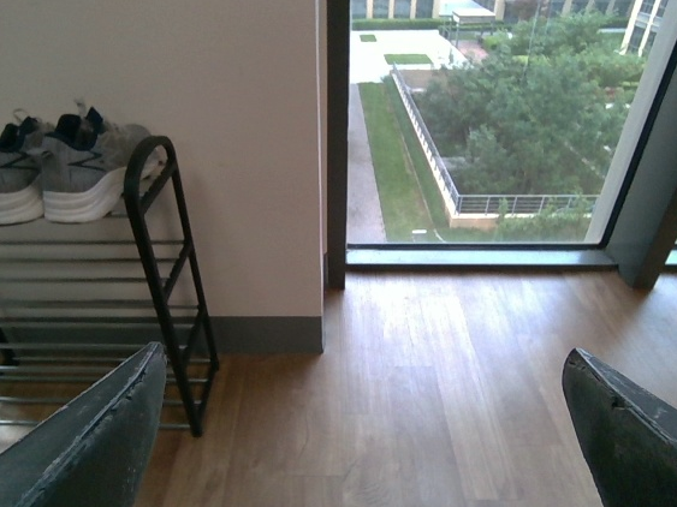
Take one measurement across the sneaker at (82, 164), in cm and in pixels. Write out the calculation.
Actual span: about 16.6 cm
Endpoints: (55, 222), (104, 120)
Apparent span = sqrt((104 - 55)^2 + (222 - 120)^2) = 113 px
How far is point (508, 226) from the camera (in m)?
1.33
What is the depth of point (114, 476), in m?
0.08
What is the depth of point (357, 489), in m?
0.85
